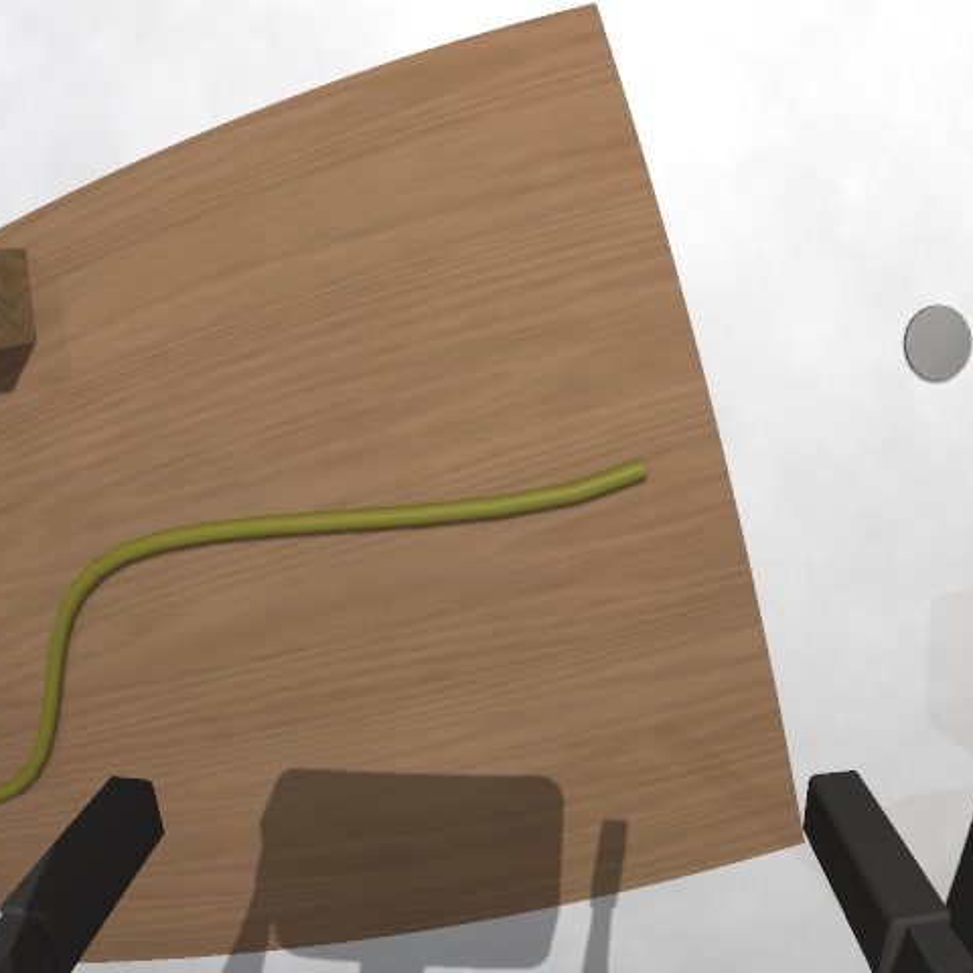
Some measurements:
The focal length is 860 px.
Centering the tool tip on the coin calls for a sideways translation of 5 in right.
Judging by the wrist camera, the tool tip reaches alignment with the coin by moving up.
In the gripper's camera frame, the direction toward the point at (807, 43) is up.
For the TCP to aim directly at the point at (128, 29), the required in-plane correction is 5 in left and 6 in up.
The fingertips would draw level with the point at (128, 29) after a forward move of 6 in.
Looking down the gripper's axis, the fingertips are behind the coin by 6 in.
